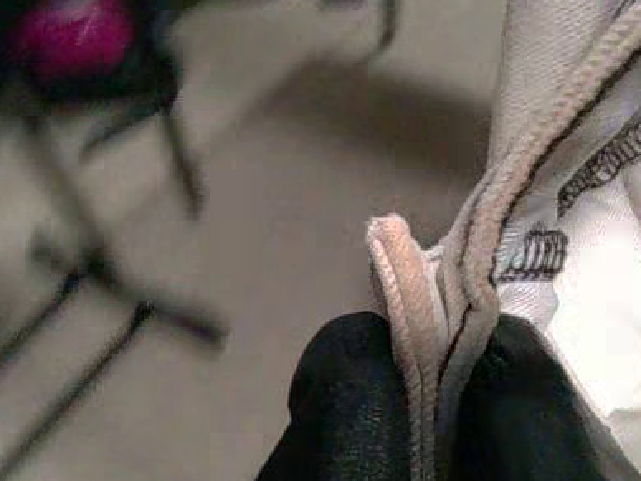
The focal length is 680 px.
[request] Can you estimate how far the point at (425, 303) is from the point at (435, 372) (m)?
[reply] 0.008m.
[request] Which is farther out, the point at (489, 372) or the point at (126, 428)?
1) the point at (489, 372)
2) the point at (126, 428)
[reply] 2
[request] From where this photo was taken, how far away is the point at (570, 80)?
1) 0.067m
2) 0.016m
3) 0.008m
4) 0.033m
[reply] 1
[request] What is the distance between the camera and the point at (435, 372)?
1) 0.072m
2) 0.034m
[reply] 1
